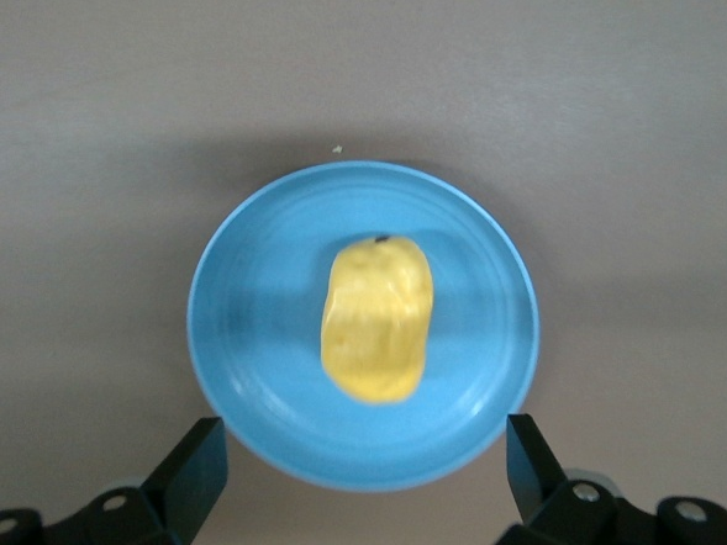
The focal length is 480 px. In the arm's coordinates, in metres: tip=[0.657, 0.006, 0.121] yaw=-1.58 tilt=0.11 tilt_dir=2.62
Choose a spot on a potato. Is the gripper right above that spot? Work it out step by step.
Potato: pixel (377, 319)
Going straight down, the gripper lands at: (383, 338)
Offset right in the image ≈ -0.003 m
Offset up in the image ≈ 0.010 m
Image right, in the arm's axes = (cos(yaw), sin(yaw)) = (cos(-1.58), sin(-1.58)) = (-0.009, -1.000)
Image up, in the arm's axes = (-sin(yaw), cos(yaw)) = (1.000, -0.009)
Move = offset right * image right + offset up * image up = -0.003 * (-0.009, -1.000) + 0.010 * (1.000, -0.009) = (0.010, 0.003) m
New position = tip + move = (0.657, 0.006) + (0.010, 0.003) = (0.667, 0.009) m
Distance to move = sqrt(0.010^2 + 0.003^2) = 0.010 m
Lined up (within 0.02 m)? 0.010 < 0.02, so yes
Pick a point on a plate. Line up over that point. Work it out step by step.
Plate: pixel (247, 360)
Going straight down, the gripper lands at: (383, 338)
Offset right in the image ≈ -0.086 m
Offset up in the image ≈ -0.032 m
Image right, in the arm's axes = (cos(yaw), sin(yaw)) = (cos(-1.58), sin(-1.58)) = (-0.009, -1.000)
Image up, in the arm's axes = (-sin(yaw), cos(yaw)) = (1.000, -0.009)
Move = offset right * image right + offset up * image up = -0.086 * (-0.009, -1.000) + (-0.032) * (1.000, -0.009) = (-0.031, 0.086) m
New position = tip + move = (0.657, 0.006) + (-0.031, 0.086) = (0.626, 0.092) m
Distance to move = sqrt((-0.031)^2 + 0.086^2) = 0.091 m
Lined up before moving (within 0.02 m)? 0.091 >= 0.02, so no
